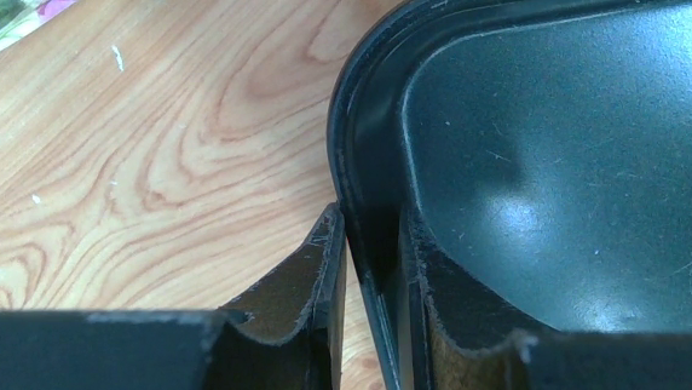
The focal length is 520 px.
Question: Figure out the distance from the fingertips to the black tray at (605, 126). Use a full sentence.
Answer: The black tray at (605, 126) is located 2.7 inches from the end effector's fingertips.

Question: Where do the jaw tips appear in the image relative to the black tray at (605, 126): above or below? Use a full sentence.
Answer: In the image, the jaw tips are below the black tray at (605, 126).

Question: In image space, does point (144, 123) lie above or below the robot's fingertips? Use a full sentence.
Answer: In the 2D image, point (144, 123) is above the robot's fingertips.

